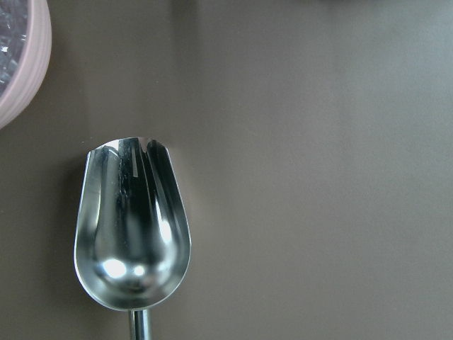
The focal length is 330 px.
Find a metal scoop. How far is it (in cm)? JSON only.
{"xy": [132, 246], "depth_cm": 28.9}
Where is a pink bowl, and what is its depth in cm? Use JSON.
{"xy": [27, 78], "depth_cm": 22.1}
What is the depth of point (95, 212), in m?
0.288
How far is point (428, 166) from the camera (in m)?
0.327
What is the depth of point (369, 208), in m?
0.326
